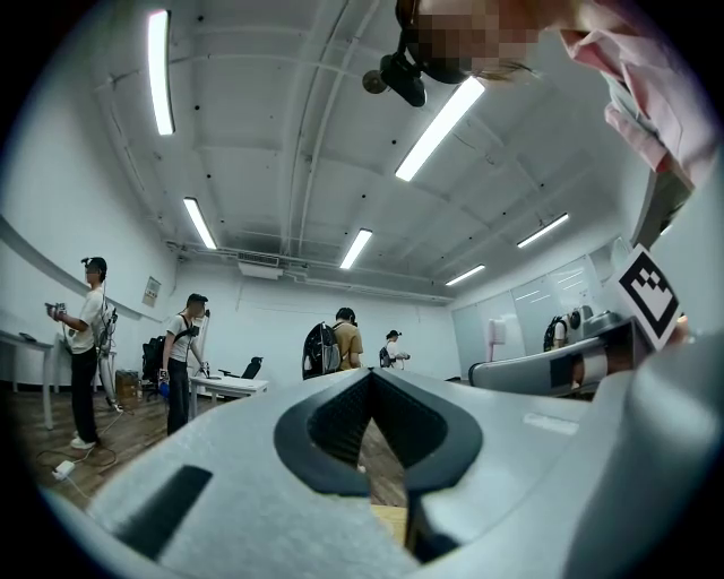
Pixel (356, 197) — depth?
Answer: 105.4 inches
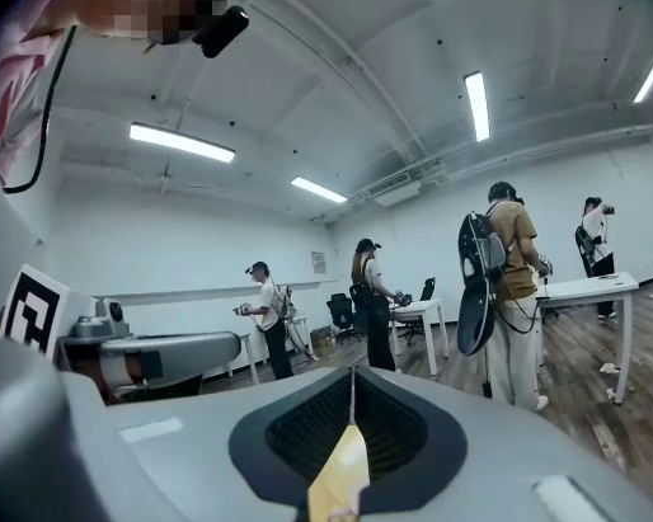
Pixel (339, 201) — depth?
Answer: 138.8 inches
